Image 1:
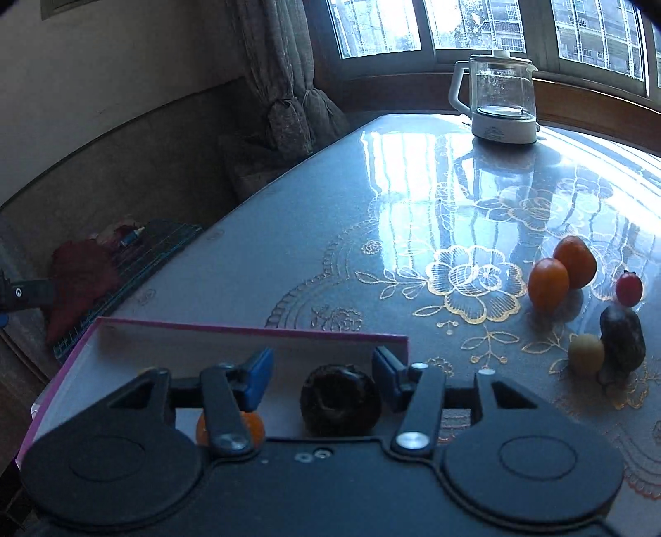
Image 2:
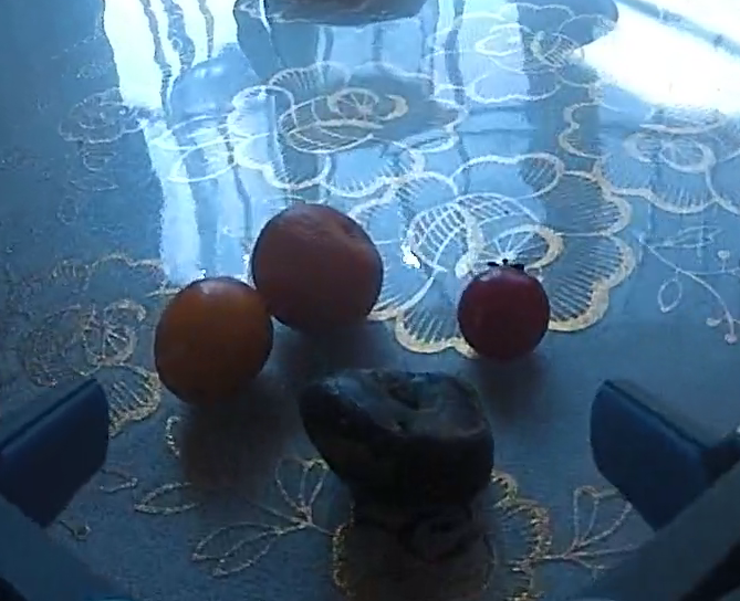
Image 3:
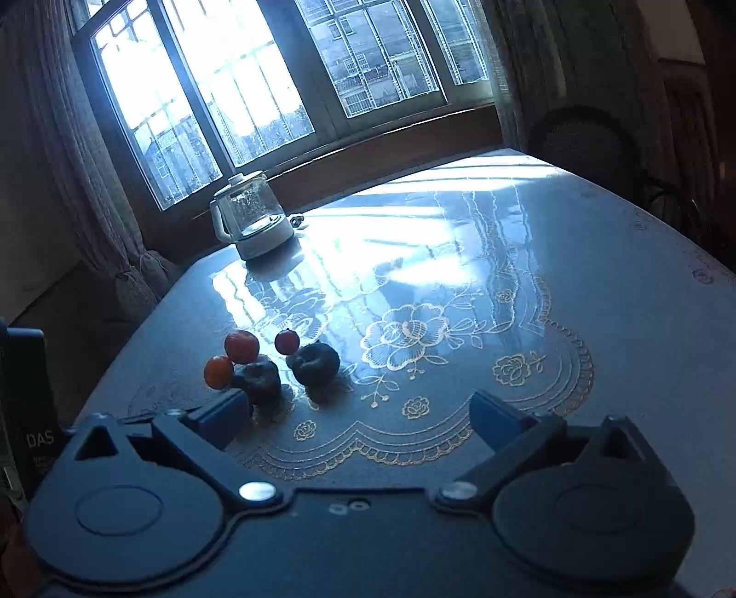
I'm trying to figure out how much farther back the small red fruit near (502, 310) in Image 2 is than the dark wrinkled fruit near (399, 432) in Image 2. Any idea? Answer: About 0.045 metres.
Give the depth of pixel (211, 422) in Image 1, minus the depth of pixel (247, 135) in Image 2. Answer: -0.302 metres.
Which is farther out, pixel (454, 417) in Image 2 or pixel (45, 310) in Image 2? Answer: Pixel (45, 310) in Image 2.
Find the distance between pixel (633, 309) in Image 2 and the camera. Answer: About 0.261 metres.
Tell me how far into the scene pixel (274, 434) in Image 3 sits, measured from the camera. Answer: About 0.276 metres.
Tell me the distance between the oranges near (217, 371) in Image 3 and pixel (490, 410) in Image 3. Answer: About 0.310 metres.
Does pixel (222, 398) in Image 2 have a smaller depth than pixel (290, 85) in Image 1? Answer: Yes.
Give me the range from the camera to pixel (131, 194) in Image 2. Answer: About 0.340 metres.
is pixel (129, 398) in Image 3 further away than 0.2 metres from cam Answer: Yes.
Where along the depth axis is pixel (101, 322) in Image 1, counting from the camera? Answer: About 0.253 metres.
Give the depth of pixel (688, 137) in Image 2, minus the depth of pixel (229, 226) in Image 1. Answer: -0.076 metres.
